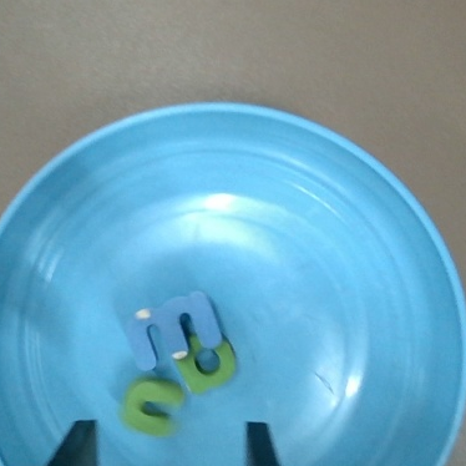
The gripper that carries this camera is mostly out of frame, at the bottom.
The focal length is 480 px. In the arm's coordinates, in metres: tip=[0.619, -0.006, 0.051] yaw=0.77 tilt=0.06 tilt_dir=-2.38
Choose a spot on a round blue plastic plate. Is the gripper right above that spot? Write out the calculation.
Round blue plastic plate: at (243, 204)
Going straight down, the gripper lands at: (182, 413)
Gap right in the image ≈ 0.028 m
Gap up in the image ≈ 0.089 m
Image right, in the arm's axes = (cos(yaw), sin(yaw)) = (cos(0.77), sin(0.77)) = (0.718, 0.696)
Image up, in the arm's axes = (-sin(yaw), cos(yaw)) = (-0.696, 0.718)
Move = gap right * image right + gap up * image up = 0.028 * (0.718, 0.696) + 0.089 * (-0.696, 0.718) = (-0.042, 0.083) m
New position = tip + move = (0.619, -0.006) + (-0.042, 0.083) = (0.577, 0.077) m
Distance to move = sqrt((-0.042)^2 + 0.083^2) = 0.093 m
Lined up (within 0.02 m)? 0.093 >= 0.02, so no
